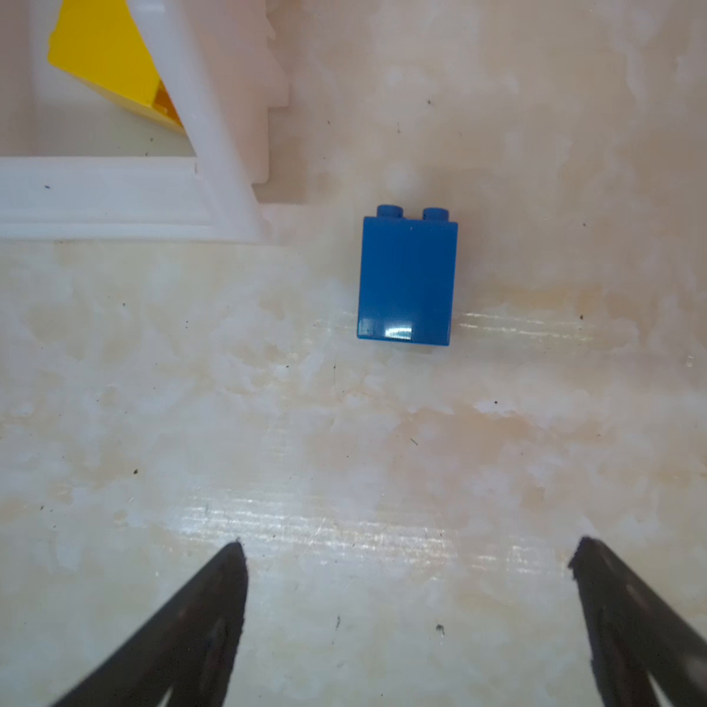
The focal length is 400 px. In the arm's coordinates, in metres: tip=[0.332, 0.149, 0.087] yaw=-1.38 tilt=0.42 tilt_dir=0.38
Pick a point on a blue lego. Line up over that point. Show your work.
Blue lego: at (407, 246)
Going straight down, the gripper lands at: (420, 453)
Error right in the image: about -0.002 m
Error up in the image: about 0.077 m
Image right, in the arm's axes = (cos(yaw), sin(yaw)) = (cos(-1.38), sin(-1.38)) = (0.190, -0.982)
Image up, in the arm's axes = (-sin(yaw), cos(yaw)) = (0.982, 0.190)
Move = error right * image right + error up * image up = -0.002 * (0.190, -0.982) + 0.077 * (0.982, 0.190) = (0.075, 0.017) m
Goal = tip + move = (0.332, 0.149) + (0.075, 0.017) = (0.407, 0.166) m
Length of the move = sqrt(0.075^2 + 0.017^2) = 0.077 m
Lined up before the move (within 0.02 m)? 0.077 >= 0.02, so no
